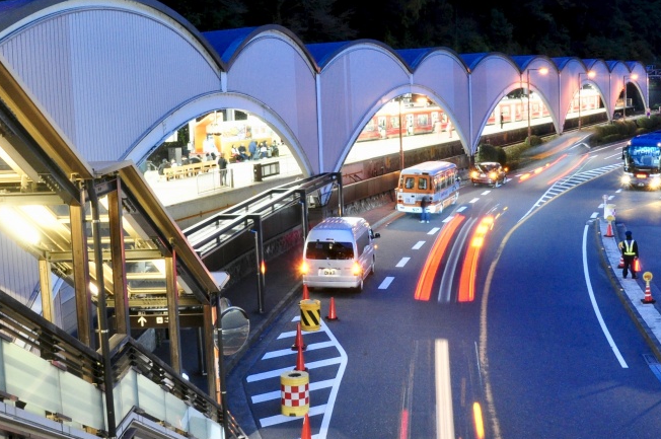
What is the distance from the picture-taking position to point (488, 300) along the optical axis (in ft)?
73.3

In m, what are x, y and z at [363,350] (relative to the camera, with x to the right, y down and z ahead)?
(0.72, 2.78, 18.38)

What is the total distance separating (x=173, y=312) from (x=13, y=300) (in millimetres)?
3698

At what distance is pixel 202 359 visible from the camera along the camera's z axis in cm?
1716

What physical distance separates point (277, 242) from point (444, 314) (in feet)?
28.8

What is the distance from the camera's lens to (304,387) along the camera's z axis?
13934mm

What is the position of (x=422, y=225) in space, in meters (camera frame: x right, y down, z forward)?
(3.81, 0.24, 35.23)

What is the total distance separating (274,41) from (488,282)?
36.3 ft

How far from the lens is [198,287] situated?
10.6m

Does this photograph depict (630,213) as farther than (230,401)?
Yes

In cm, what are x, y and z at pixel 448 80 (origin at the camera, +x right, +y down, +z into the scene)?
(701, -824, 4997)

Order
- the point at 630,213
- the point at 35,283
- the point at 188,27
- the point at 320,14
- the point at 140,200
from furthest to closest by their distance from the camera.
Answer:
the point at 320,14, the point at 630,213, the point at 188,27, the point at 35,283, the point at 140,200

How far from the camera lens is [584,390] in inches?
601

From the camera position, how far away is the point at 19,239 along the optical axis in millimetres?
8504

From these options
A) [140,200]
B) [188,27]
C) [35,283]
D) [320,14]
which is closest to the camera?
[140,200]

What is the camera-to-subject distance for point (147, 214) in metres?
8.03

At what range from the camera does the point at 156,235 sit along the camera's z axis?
8.47 meters

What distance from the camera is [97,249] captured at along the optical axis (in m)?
6.69

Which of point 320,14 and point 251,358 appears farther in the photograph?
point 320,14

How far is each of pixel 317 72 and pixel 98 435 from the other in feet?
90.0

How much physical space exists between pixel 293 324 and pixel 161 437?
12747 mm

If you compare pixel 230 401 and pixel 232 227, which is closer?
pixel 230 401

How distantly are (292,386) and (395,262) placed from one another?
46.4 feet
